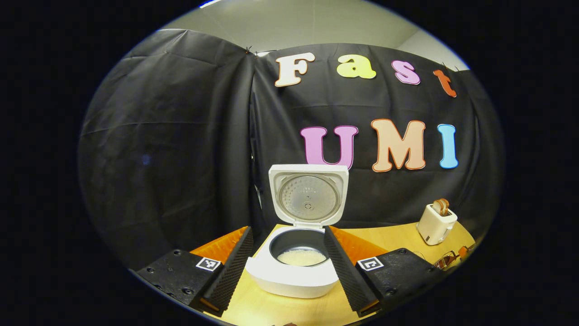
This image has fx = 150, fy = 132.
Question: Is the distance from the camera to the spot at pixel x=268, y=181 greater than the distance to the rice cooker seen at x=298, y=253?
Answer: Yes.

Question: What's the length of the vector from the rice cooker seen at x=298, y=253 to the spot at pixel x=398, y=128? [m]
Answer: As the crow flies, the rice cooker seen at x=298, y=253 to the spot at pixel x=398, y=128 is 0.764 m.

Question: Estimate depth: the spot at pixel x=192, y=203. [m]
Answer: From the lens, the spot at pixel x=192, y=203 is about 0.498 m away.

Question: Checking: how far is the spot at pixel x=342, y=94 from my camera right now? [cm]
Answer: The z-distance from the camera to the spot at pixel x=342, y=94 is 63.4 cm.

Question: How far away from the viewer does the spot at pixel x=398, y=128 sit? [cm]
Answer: Seen from the camera, the spot at pixel x=398, y=128 lies at a depth of 54.2 cm.

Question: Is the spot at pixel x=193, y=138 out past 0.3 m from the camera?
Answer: Yes.

